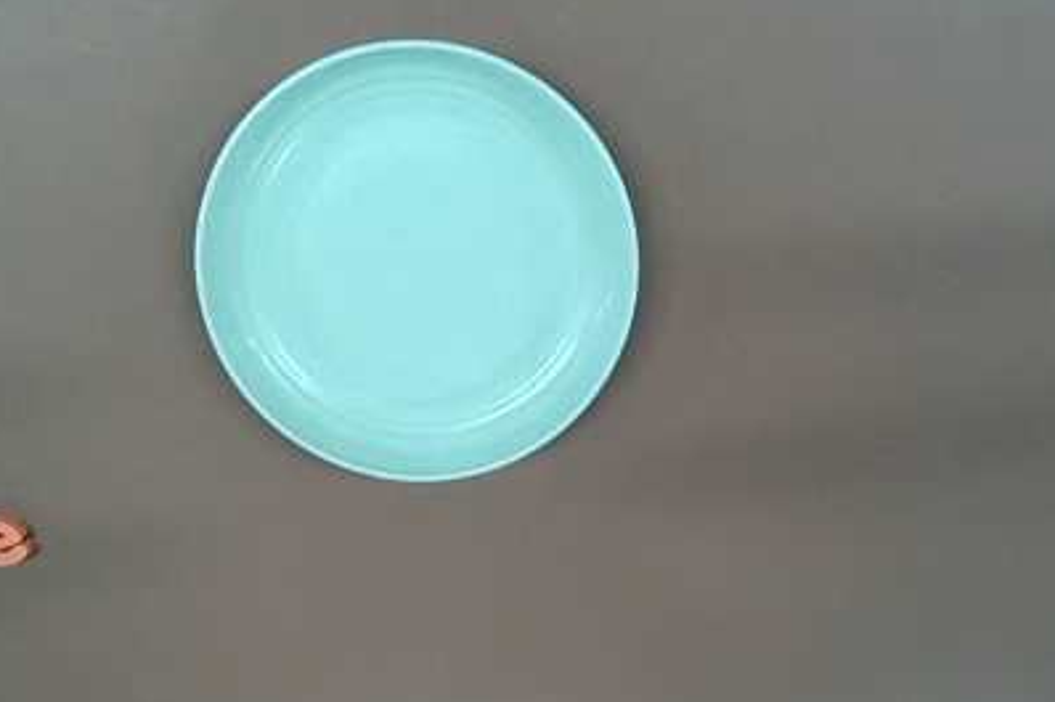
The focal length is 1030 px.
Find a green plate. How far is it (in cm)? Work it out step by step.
Pixel: (414, 260)
Opposite edges: (194, 260), (640, 260)
Size in the image = 640 - 194 = 446 px
Real size ≈ 19.9 cm
Distance from the camera = focal length * real size / size in the image = 1030 * 19.9 / 446 = 46.0 cm
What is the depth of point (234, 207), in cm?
45.8
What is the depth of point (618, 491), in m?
0.523
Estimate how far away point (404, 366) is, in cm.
49.6
